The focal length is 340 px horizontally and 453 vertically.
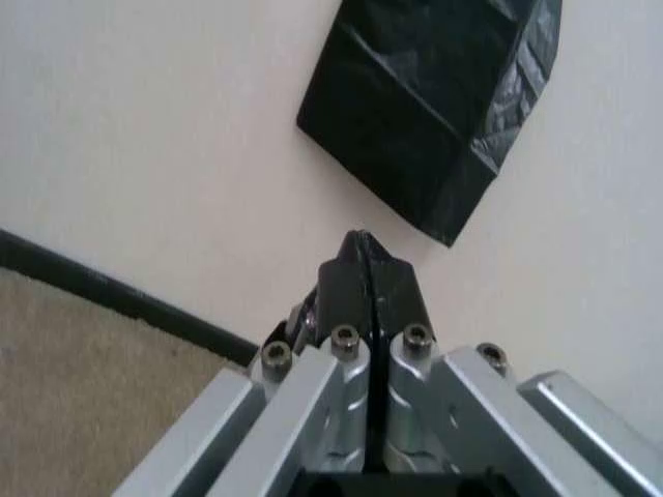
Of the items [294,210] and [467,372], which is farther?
[294,210]

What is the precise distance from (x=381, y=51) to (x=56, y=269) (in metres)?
0.60

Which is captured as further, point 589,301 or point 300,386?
point 589,301

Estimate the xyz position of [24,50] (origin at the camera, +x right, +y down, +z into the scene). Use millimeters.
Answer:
(-407, -197, 440)

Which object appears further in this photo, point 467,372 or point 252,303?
point 252,303

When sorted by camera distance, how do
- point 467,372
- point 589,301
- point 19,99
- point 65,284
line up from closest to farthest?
point 467,372, point 19,99, point 65,284, point 589,301

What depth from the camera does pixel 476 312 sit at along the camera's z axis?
697mm

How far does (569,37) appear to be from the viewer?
486mm

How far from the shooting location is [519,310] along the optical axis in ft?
2.31

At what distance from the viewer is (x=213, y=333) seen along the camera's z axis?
0.66 meters

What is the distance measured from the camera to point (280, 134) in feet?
1.68

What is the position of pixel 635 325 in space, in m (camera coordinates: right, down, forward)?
(0.685, 0.131, 0.754)

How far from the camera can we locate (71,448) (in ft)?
1.52

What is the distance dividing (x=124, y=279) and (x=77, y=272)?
0.07m

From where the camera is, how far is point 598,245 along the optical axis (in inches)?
25.61

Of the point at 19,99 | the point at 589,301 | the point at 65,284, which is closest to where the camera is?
the point at 19,99

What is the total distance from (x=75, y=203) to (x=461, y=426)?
0.64 metres

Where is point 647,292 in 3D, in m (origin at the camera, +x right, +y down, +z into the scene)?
(0.673, 0.070, 0.713)

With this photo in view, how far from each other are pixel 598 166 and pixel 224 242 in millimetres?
656

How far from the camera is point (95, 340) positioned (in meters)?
0.57

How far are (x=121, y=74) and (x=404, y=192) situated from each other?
0.42 m

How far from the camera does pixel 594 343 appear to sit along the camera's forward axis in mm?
767

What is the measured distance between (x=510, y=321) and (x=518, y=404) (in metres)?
0.74
